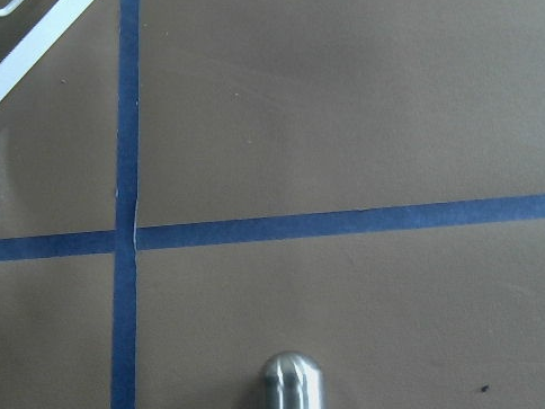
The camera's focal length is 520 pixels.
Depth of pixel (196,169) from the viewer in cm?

22.6

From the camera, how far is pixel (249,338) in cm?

20.3

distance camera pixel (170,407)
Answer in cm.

19.8

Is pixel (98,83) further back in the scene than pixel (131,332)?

Yes.

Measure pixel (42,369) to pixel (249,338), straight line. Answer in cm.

8.5

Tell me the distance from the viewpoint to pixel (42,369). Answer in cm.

20.7

